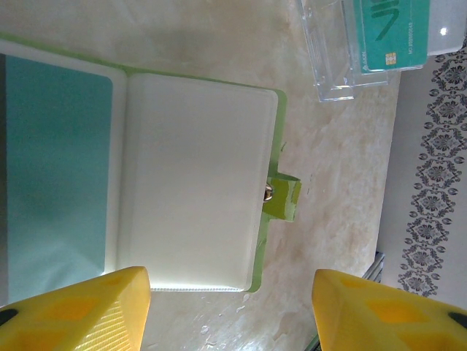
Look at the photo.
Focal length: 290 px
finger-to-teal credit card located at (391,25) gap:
25.8 centimeters
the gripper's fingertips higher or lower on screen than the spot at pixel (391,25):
lower
